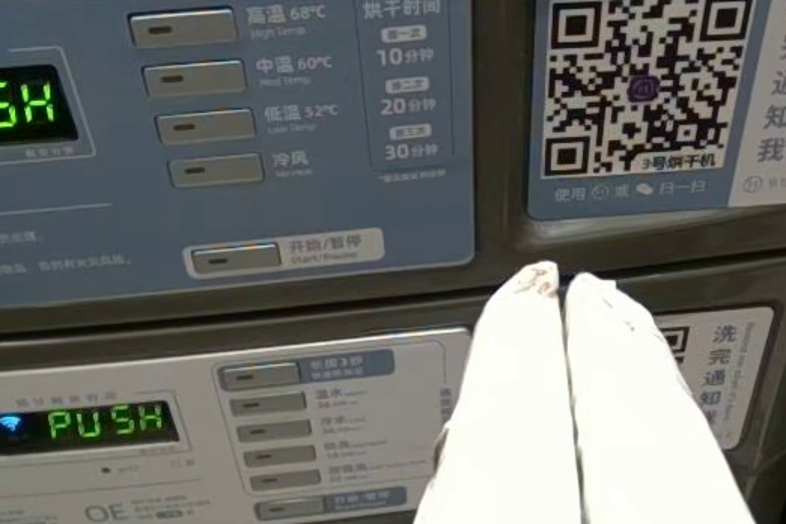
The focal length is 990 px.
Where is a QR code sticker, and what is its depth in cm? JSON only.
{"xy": [646, 48], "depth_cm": 30.4}
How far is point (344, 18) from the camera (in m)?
0.276
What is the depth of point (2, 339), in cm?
34.8
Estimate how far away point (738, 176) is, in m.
0.344
